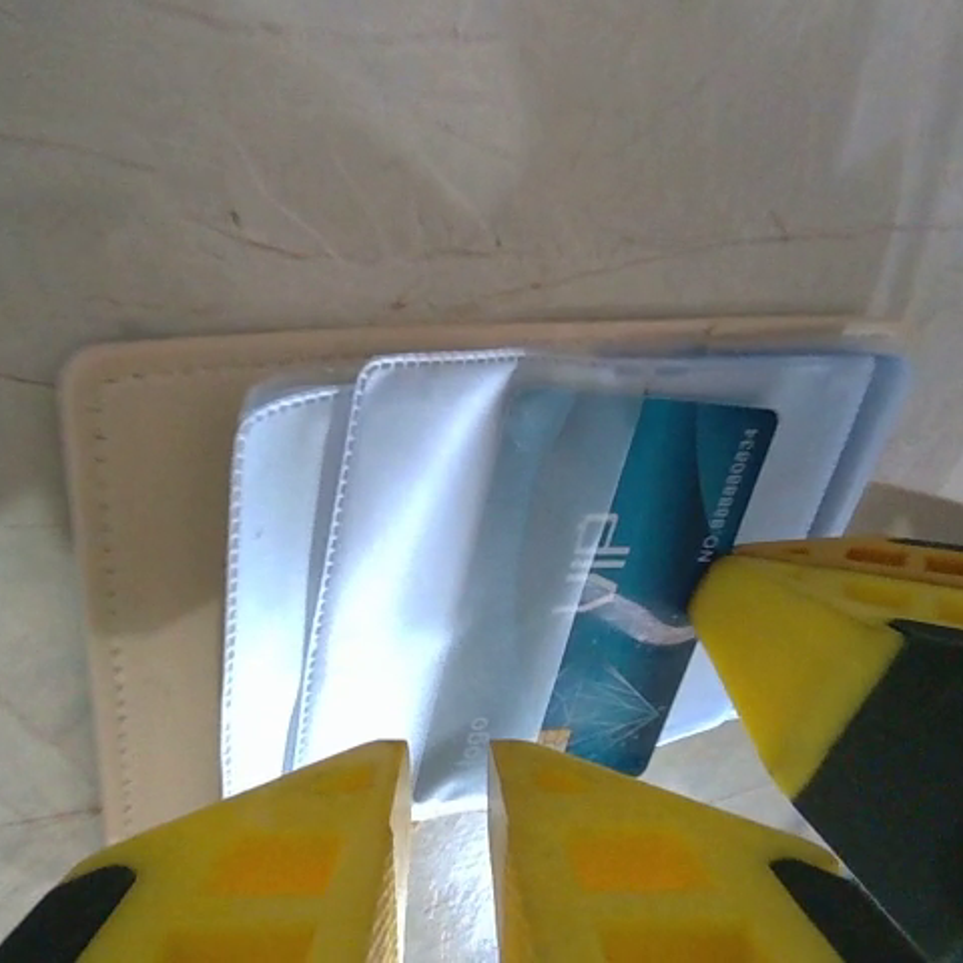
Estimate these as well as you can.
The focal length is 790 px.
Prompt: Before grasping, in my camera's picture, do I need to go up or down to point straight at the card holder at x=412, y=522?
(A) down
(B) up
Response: B

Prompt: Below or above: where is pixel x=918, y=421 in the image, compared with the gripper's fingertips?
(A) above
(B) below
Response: A

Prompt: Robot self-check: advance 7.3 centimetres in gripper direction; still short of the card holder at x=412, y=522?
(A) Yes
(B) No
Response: B

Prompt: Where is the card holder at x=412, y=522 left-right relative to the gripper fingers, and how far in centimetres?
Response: 0.5 centimetres left

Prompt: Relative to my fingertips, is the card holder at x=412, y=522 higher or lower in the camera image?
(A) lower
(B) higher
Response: B

